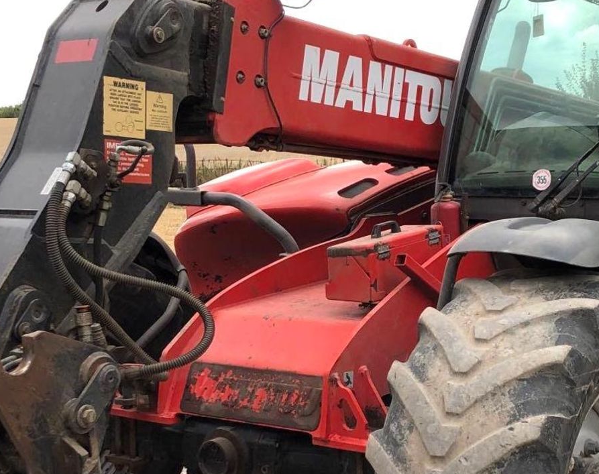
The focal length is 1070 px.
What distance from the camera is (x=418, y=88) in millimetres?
4284

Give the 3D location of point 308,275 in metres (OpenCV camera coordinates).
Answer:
(0.04, 0.14, 4.03)

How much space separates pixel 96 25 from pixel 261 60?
0.57 meters

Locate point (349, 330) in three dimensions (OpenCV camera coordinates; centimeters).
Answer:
(16, 30, 336)

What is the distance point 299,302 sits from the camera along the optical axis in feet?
12.3

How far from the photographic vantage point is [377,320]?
3.38 metres

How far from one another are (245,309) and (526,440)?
4.67ft

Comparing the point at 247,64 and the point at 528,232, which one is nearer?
the point at 528,232

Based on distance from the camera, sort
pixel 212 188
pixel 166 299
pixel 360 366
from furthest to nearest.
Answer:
pixel 212 188
pixel 166 299
pixel 360 366

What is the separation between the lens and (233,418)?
3.32 m

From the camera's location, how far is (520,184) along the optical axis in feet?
12.8

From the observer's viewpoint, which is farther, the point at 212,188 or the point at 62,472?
the point at 212,188

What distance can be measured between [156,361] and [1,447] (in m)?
1.03

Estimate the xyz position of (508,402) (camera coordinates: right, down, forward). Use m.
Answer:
(0.51, 0.40, 2.57)

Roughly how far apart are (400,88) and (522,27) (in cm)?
55

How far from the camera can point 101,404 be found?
294 centimetres

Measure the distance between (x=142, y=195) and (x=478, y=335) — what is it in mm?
1193

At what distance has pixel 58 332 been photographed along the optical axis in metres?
3.11

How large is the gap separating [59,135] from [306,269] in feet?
3.71

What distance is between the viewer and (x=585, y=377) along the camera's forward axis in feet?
8.85

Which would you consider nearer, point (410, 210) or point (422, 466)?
point (422, 466)

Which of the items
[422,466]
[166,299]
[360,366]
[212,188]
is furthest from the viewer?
[212,188]

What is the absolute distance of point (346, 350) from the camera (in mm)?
3229
